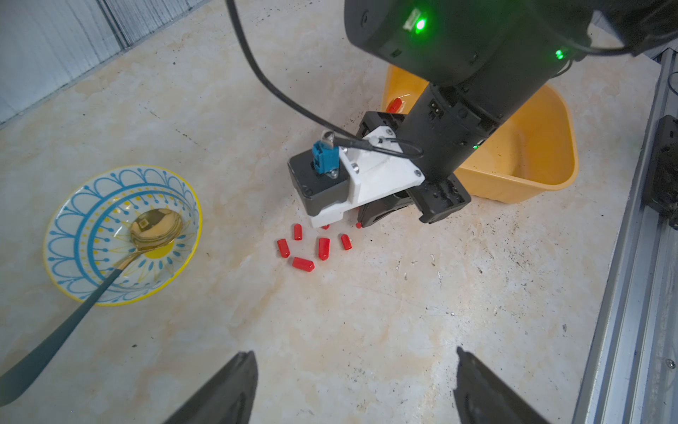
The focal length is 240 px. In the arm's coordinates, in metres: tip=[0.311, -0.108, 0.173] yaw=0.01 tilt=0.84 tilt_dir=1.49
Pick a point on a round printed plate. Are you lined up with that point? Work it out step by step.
Round printed plate: pixel (88, 242)
Spot straight below the gripper: (330, 334)
Offset right in the image ~ -0.223 m
Offset up in the image ~ 0.074 m
Image right, in the arm's axes = (cos(yaw), sin(yaw)) = (cos(0.01), sin(0.01)) = (1.000, 0.010)
Image up, in the arm's axes = (-sin(yaw), cos(yaw)) = (-0.010, 1.000)
Move = offset right * image right + offset up * image up = -0.223 * (1.000, 0.010) + 0.074 * (-0.010, 1.000) = (-0.224, 0.072) m
Goal = tip + move = (0.311, -0.108) + (-0.224, 0.072) = (0.087, -0.036) m
Distance to move = sqrt((-0.224)**2 + 0.072**2) = 0.235 m
Lined up (within 0.02 m)? 0.235 >= 0.02, so no
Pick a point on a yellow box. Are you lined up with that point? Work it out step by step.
Yellow box: pixel (526, 162)
Spot straight below the gripper: (330, 334)
Offset right in the image ~ 0.279 m
Offset up in the image ~ 0.213 m
Image right, in the arm's axes = (cos(yaw), sin(yaw)) = (cos(0.01), sin(0.01)) = (1.000, 0.010)
Image up, in the arm's axes = (-sin(yaw), cos(yaw)) = (-0.010, 1.000)
Move = offset right * image right + offset up * image up = 0.279 * (1.000, 0.010) + 0.213 * (-0.010, 1.000) = (0.277, 0.216) m
Goal = tip + move = (0.311, -0.108) + (0.277, 0.216) = (0.588, 0.108) m
Distance to move = sqrt(0.277**2 + 0.216**2) = 0.351 m
Lined up (within 0.02 m)? 0.351 >= 0.02, so no
